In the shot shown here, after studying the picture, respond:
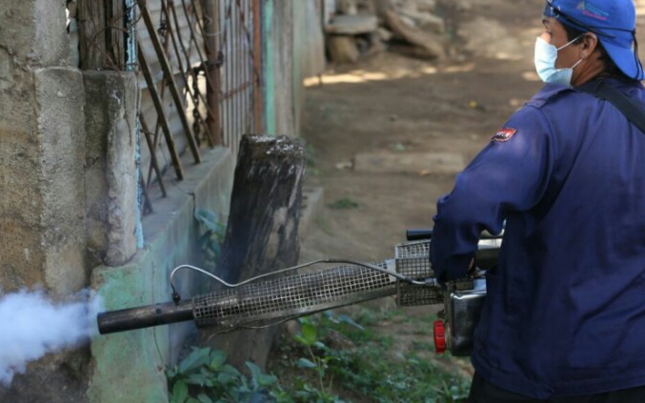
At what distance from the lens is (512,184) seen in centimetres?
230

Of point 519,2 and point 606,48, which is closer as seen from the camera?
point 606,48

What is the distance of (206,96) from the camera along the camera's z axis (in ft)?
17.7

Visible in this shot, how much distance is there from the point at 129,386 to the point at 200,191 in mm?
1430

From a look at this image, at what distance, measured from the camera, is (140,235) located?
10.9 ft

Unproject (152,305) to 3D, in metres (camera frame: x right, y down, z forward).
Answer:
(-0.53, 0.32, 2.96)

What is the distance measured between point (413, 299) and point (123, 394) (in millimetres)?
1056

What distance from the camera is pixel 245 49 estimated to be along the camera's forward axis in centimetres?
637

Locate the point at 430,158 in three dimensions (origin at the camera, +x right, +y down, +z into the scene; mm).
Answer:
(1077, -429, 9437)

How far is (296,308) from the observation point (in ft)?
9.92

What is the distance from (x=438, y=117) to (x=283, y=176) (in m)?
7.64

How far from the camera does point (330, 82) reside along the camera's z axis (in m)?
13.3

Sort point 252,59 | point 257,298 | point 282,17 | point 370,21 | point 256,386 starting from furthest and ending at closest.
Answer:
point 370,21, point 282,17, point 252,59, point 256,386, point 257,298

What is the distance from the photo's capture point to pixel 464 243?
2.35 metres

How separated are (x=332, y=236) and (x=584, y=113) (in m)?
4.63

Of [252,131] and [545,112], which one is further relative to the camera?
[252,131]

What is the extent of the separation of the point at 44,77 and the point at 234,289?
35.3 inches

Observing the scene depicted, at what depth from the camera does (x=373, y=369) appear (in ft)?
14.6

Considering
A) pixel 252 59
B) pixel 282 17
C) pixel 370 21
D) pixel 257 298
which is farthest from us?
pixel 370 21

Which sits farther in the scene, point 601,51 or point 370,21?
point 370,21

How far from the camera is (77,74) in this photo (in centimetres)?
299

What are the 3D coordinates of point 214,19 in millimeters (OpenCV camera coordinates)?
(-602, -1019, 5318)

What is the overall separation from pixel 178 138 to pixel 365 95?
7.52m
